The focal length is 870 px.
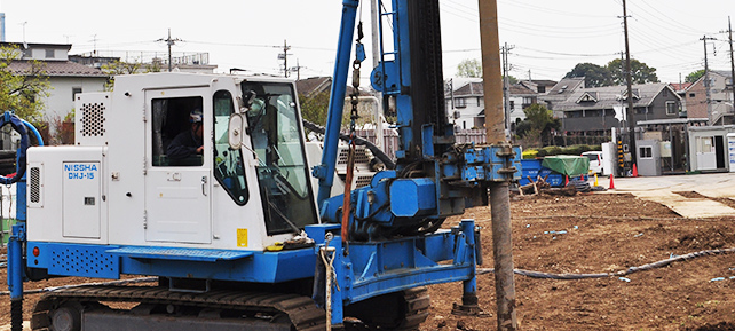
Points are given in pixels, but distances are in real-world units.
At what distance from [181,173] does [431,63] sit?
2.90m

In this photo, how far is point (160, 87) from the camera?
9.54 meters

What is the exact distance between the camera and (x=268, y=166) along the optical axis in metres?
9.34

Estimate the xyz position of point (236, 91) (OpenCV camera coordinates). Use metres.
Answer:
(-1.36, -0.77, 9.12)

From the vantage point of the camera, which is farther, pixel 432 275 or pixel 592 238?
pixel 592 238

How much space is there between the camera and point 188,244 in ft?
30.7

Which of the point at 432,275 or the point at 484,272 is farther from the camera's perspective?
the point at 484,272

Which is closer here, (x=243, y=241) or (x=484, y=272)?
(x=243, y=241)

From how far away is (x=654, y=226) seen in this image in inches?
804

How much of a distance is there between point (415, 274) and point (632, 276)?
6299 mm

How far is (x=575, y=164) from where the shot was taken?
3477cm

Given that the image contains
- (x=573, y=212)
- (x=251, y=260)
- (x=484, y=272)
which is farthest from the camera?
(x=573, y=212)

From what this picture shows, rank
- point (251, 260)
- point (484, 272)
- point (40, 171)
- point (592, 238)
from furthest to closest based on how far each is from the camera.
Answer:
point (592, 238) > point (484, 272) > point (40, 171) > point (251, 260)

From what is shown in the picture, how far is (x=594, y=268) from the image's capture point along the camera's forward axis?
15.4m

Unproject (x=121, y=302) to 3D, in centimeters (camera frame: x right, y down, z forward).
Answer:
(-287, 161, 1040)

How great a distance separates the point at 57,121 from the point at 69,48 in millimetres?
26256

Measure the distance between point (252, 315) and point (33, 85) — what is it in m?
37.1

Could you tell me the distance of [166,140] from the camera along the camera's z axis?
9.59 meters

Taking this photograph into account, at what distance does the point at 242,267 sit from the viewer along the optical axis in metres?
9.06

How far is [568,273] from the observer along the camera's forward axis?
15.0 meters

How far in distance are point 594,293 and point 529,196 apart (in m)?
19.8

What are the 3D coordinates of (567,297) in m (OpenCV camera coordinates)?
(2.96, 1.95, 12.88)

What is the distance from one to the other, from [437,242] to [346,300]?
161 cm
